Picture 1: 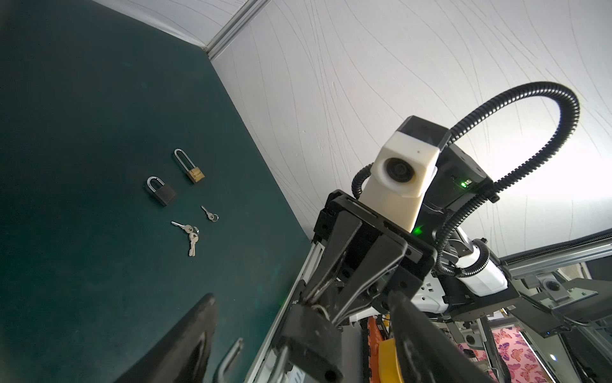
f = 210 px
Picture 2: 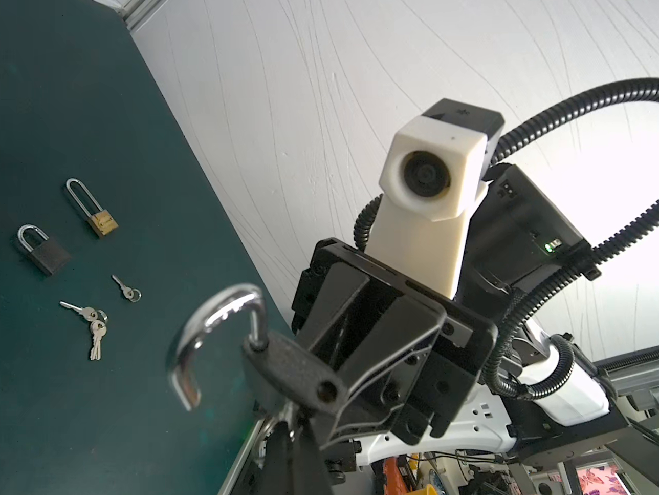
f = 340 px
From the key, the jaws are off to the right as seen in the photo.
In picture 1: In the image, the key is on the left.
